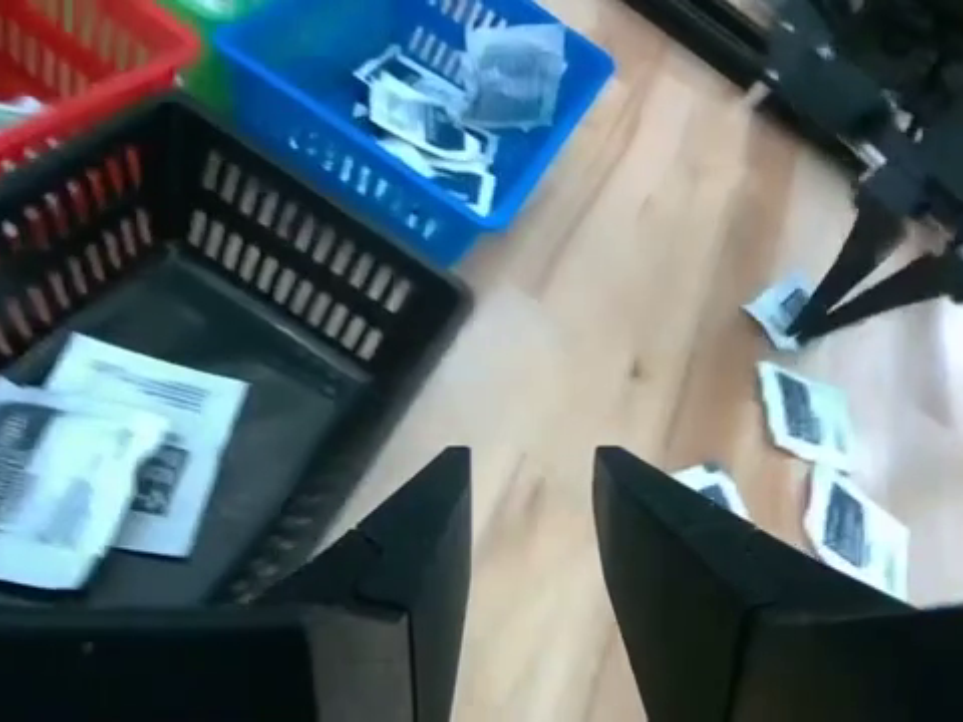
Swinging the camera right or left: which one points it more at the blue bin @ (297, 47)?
left

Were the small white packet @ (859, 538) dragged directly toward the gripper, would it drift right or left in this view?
left

